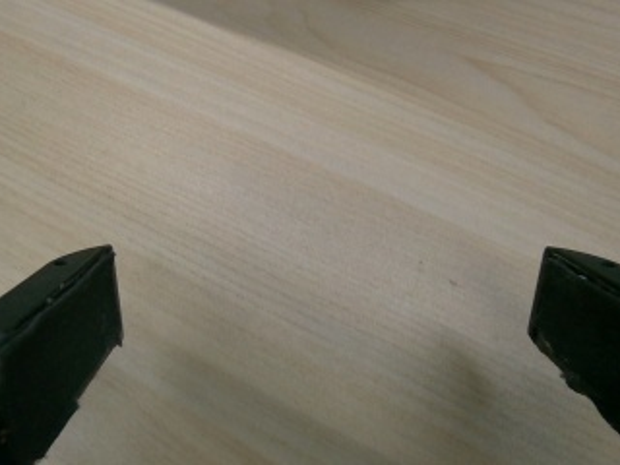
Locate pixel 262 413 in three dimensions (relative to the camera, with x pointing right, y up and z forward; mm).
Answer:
(-12, -46, 105)

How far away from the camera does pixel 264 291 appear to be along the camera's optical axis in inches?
4.69

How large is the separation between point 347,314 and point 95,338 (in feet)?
0.213

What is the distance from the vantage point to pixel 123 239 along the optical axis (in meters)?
0.124

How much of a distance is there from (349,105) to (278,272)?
0.067m

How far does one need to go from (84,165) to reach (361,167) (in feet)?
0.300

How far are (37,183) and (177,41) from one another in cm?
7.5

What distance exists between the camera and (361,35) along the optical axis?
0.165m

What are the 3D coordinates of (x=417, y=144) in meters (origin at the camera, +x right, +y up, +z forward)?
(0.036, 0.030, 0.144)

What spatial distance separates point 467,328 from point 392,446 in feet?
0.122

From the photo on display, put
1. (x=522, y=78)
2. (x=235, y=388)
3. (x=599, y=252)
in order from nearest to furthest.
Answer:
(x=235, y=388) < (x=599, y=252) < (x=522, y=78)

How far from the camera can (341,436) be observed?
10.4 cm

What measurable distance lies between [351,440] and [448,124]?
105mm

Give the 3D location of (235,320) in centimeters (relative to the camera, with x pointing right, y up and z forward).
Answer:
(-2.1, -2.4, 11.5)

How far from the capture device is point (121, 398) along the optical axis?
105 mm

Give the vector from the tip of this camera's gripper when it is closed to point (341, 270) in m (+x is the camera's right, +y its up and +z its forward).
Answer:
(0.007, -0.004, 0.010)

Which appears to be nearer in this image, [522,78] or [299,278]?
[299,278]

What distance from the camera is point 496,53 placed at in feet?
0.537

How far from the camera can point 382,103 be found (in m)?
0.151

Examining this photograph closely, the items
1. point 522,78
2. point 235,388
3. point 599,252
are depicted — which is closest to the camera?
point 235,388

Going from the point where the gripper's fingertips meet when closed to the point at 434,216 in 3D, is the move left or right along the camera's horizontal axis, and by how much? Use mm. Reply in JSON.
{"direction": "right", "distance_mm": 36}

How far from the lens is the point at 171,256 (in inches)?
4.82

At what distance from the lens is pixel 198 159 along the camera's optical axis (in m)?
0.138

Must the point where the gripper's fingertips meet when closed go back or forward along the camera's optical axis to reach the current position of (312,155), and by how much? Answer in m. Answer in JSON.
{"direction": "forward", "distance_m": 0.027}

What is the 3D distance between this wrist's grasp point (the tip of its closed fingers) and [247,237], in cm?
2.6

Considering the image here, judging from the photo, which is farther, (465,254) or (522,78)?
(522,78)

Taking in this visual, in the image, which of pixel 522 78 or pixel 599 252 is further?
pixel 522 78
